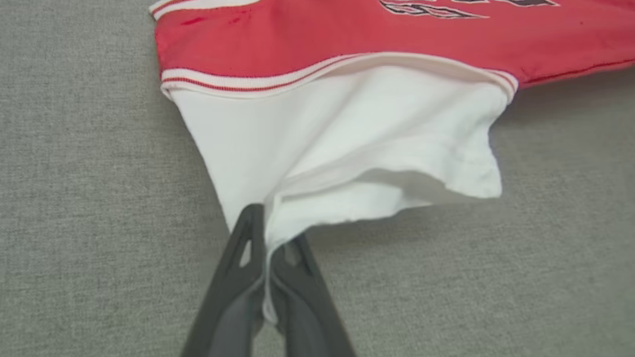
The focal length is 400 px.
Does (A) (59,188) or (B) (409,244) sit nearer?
(A) (59,188)

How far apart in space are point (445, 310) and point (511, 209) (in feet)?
0.233

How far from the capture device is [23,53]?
0.192m

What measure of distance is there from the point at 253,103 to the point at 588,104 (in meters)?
0.234

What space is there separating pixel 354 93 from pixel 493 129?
11.7 centimetres

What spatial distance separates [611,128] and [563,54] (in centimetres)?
6.2

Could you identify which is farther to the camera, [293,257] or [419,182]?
[419,182]

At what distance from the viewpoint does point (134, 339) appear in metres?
0.140

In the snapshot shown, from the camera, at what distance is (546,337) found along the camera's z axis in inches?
7.61

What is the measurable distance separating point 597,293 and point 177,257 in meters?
0.203

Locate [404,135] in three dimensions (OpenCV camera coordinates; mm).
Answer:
(30, -15, 146)

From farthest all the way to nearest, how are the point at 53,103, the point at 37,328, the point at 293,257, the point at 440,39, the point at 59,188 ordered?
the point at 440,39
the point at 53,103
the point at 59,188
the point at 37,328
the point at 293,257

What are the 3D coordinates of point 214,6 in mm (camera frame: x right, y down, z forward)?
(-61, -103, 234)

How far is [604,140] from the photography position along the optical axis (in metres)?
0.273

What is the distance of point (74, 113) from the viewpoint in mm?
180

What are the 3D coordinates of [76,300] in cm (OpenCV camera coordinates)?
(-9.3, 4.7, 14.0)

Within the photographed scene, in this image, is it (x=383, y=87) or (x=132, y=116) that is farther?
(x=132, y=116)

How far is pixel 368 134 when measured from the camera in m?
0.149

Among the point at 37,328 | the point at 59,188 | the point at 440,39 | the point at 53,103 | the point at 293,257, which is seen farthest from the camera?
the point at 440,39

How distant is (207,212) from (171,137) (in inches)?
1.75

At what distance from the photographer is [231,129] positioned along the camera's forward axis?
0.169 meters

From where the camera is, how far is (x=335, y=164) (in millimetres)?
133

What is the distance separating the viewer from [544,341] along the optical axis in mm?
192
